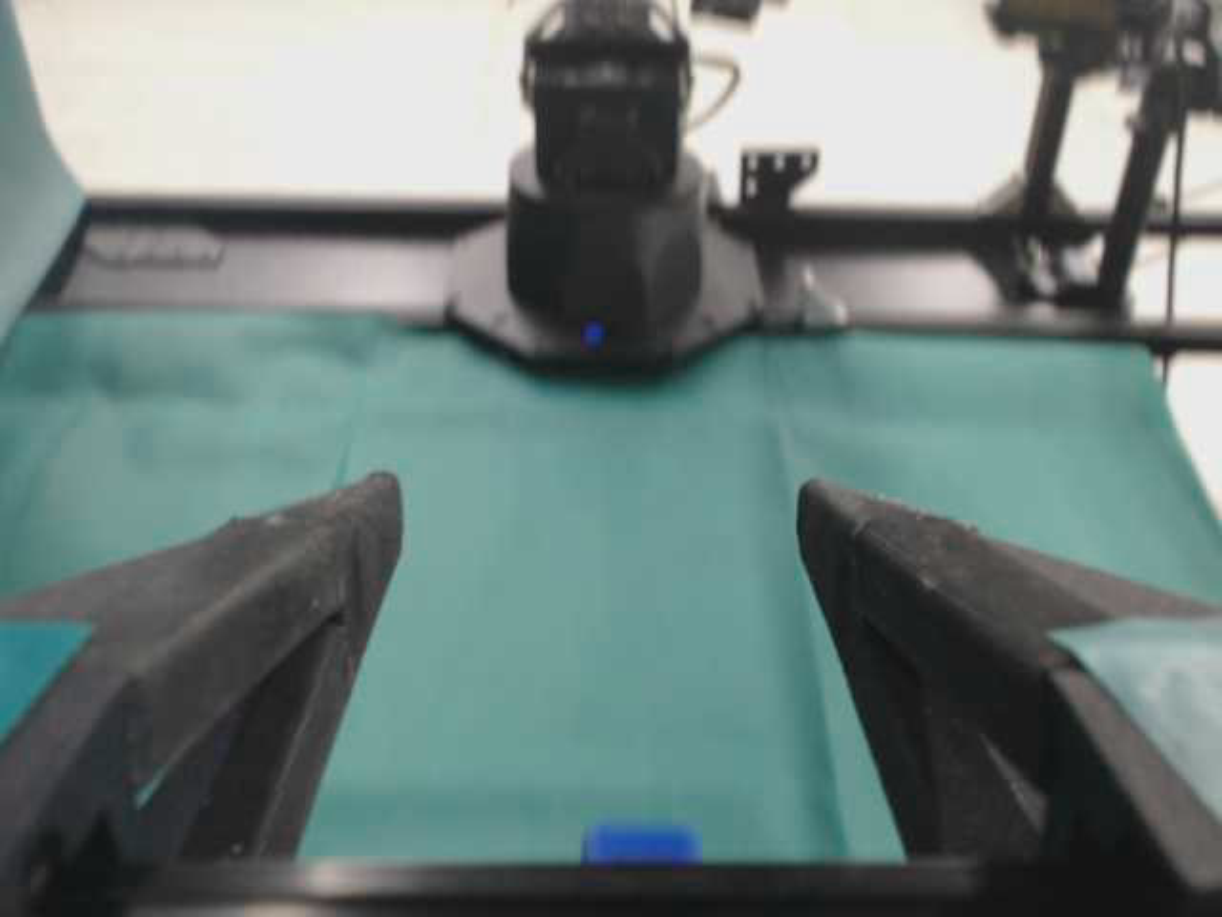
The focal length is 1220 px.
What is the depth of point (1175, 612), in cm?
10.6
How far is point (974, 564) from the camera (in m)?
0.121
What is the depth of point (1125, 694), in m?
0.091
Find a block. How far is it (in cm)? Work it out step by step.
Location: (640, 843)
Edges: (583, 843), (699, 843)
Apparent span = 699 − 583 = 116 px
Real span ≈ 3.9 cm
Depth = focal length × real span / apparent span = 1220 × 3.9 / 116 = 41.0 cm
